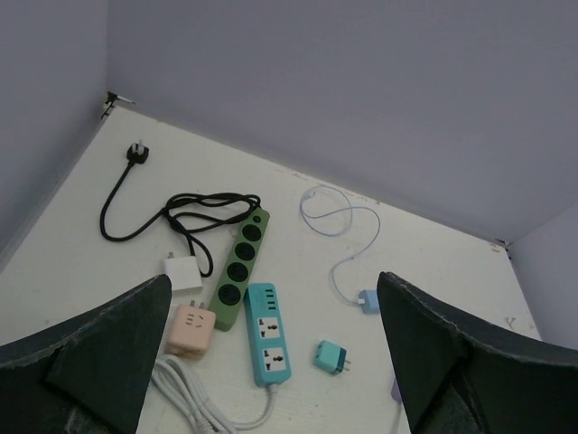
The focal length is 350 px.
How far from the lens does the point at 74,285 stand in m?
0.505

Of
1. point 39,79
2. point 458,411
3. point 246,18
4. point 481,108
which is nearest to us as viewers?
point 458,411

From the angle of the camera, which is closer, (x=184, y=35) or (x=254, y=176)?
(x=184, y=35)

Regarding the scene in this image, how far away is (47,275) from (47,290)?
0.080 ft

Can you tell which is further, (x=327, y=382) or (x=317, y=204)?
(x=317, y=204)

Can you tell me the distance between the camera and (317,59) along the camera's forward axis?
68.5 centimetres

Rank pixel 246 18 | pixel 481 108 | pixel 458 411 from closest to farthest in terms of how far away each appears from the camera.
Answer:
pixel 458 411
pixel 246 18
pixel 481 108

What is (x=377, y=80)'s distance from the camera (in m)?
0.710

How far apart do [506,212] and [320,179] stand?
1.792 ft

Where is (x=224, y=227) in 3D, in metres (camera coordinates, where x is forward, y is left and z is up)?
(0.672, 0.134, -0.014)

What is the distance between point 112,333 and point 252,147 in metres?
0.775

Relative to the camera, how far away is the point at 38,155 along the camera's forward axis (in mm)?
562

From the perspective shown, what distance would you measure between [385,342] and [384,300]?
584mm

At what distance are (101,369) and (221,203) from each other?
0.600 m

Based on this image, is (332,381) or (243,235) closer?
(332,381)

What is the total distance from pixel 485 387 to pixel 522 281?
1141 mm

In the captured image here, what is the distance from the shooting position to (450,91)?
71.7 centimetres

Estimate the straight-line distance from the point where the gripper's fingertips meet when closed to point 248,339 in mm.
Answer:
452

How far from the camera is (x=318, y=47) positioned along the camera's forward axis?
668 millimetres

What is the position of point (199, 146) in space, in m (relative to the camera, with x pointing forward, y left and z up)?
(0.769, 0.209, 0.160)

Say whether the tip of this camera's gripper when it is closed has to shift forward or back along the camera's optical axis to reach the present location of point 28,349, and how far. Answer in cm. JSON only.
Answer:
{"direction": "back", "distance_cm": 7.2}

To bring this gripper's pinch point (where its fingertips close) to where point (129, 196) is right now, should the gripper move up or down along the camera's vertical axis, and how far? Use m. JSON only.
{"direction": "up", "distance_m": 0.066}

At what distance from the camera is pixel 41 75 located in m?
0.497

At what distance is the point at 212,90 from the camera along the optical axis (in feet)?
2.465

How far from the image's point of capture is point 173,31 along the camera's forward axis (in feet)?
2.173

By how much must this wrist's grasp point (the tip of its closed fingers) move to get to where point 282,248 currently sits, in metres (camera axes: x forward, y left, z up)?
(0.552, 0.017, -0.031)

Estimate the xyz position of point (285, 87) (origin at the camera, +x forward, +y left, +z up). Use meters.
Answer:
(0.735, 0.019, 0.277)
